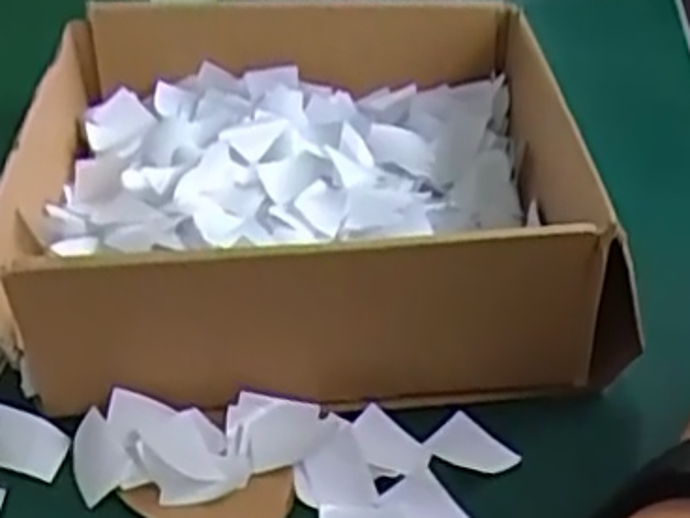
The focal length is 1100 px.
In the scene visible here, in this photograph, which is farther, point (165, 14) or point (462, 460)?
point (165, 14)

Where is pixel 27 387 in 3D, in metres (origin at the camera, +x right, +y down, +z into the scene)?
(-0.111, 0.046, 0.397)

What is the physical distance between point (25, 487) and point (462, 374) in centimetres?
15.4

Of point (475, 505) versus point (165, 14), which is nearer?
point (475, 505)

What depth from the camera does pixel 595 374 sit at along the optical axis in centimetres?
39.9

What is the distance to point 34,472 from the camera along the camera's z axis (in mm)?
381

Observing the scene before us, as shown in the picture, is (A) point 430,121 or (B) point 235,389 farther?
(A) point 430,121

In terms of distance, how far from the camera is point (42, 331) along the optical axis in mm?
370

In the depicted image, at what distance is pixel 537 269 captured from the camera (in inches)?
14.65

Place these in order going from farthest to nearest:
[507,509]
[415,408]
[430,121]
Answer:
[430,121], [415,408], [507,509]

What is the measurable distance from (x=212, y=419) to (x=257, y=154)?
0.465ft

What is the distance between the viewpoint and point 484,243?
36.1cm

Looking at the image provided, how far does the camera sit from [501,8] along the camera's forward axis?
20.21 inches

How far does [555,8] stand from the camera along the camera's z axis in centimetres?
79.3

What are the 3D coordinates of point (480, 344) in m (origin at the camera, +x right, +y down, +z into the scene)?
(0.048, 0.030, 0.386)

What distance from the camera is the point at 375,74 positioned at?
533 millimetres

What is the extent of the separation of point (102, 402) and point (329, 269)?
3.79 inches

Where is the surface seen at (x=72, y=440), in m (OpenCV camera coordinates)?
(-0.094, 0.063, 0.389)

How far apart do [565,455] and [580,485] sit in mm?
14

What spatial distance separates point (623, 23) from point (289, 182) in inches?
14.61

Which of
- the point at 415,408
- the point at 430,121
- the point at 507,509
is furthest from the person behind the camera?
the point at 430,121

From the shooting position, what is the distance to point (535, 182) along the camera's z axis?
478mm

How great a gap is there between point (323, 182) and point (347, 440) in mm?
123
